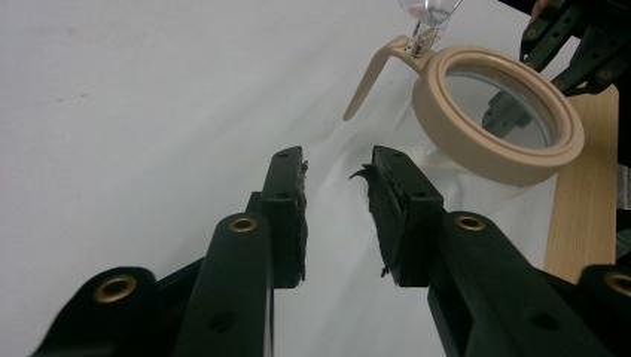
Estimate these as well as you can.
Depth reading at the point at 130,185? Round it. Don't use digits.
nineteen centimetres
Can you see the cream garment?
nope
